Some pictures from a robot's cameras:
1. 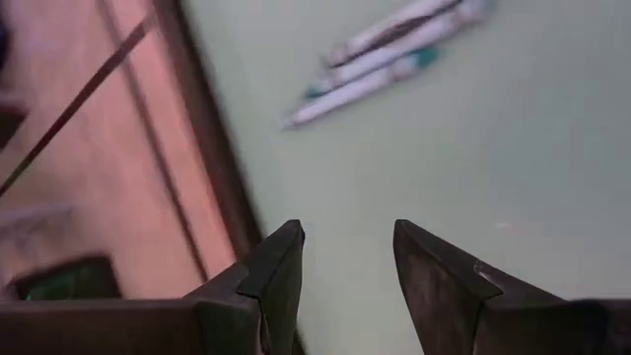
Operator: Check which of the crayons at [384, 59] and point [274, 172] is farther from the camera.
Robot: Point [274, 172]
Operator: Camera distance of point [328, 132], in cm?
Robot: 17.1 cm
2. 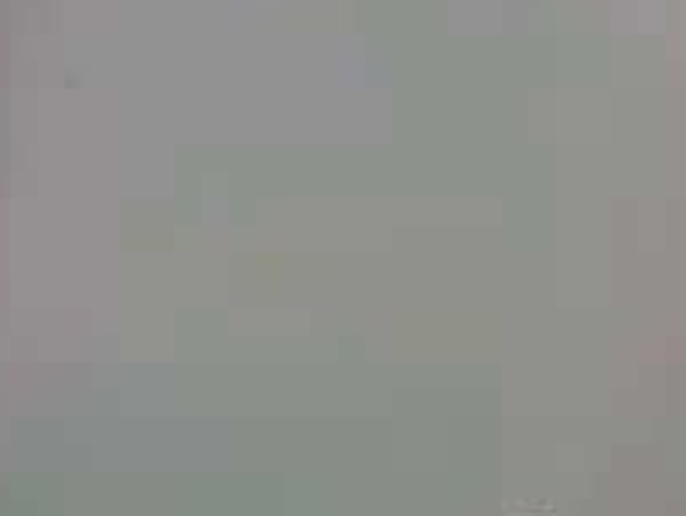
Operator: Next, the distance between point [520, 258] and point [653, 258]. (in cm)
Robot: 2.6 cm
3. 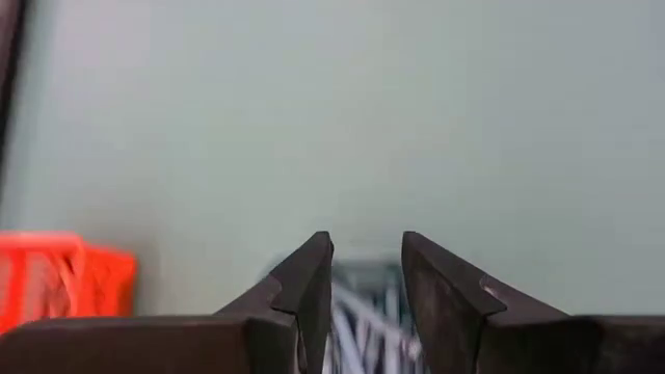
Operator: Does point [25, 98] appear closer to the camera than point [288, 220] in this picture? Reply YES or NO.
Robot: NO
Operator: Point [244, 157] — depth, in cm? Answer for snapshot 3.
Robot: 26.2 cm
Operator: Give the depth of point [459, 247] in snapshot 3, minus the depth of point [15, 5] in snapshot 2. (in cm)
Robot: -9.3 cm
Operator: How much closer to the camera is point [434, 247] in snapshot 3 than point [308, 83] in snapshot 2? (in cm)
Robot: 16.2 cm
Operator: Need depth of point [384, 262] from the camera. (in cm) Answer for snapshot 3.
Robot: 22.5 cm
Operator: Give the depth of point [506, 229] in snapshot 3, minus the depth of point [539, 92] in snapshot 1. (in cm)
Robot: 8.8 cm
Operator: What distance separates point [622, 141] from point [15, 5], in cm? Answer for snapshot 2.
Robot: 16.9 cm
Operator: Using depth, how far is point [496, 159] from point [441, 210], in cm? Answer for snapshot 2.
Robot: 1.5 cm
